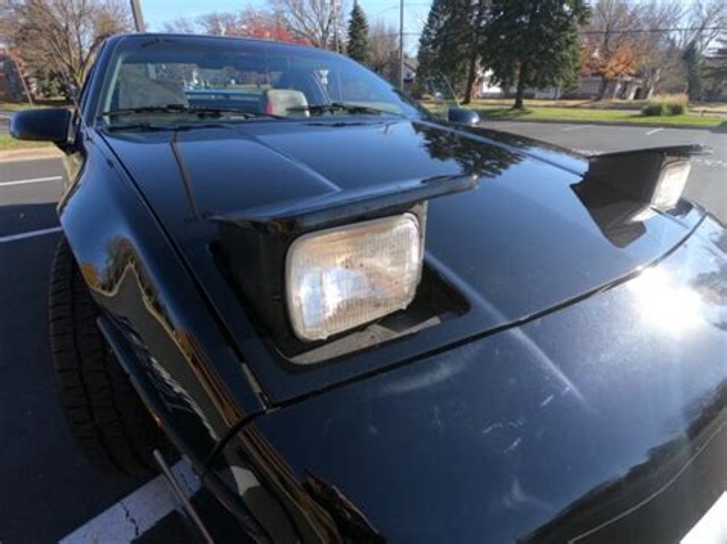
When the pop-up headlight at 335,261 is compared to the headlight lens at 351,275, the one with the greater longest dimension is the pop-up headlight.
The tire is at a depth of 53.0 inches.
The distance from the headlight lens at 351,275 to the car hood at 468,230 is 14.0 inches.
